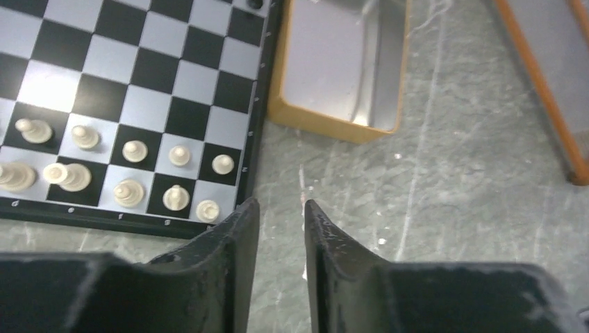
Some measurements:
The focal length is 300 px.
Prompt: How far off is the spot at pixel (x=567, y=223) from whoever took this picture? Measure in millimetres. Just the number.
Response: 424

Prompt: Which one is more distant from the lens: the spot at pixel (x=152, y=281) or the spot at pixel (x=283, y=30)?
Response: spot at pixel (x=283, y=30)

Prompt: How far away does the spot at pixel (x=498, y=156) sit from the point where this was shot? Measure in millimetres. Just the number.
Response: 390

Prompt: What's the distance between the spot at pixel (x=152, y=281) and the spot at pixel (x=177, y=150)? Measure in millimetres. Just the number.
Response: 203

